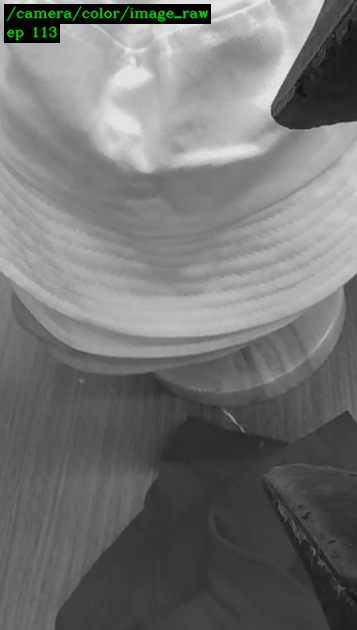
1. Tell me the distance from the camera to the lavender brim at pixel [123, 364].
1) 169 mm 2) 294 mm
2) 294 mm
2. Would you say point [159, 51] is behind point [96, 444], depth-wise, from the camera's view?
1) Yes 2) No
2) No
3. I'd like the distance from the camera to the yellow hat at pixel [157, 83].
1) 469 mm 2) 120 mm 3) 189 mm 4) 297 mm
3) 189 mm
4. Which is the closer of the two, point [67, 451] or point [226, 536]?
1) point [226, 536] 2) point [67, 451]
1) point [226, 536]
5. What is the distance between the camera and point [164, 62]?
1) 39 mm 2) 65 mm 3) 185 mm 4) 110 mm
3) 185 mm
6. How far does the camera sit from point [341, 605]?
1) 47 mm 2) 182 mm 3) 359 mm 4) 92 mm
4) 92 mm
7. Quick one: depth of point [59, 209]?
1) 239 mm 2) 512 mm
1) 239 mm
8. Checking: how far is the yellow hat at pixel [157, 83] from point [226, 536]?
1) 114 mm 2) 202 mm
2) 202 mm
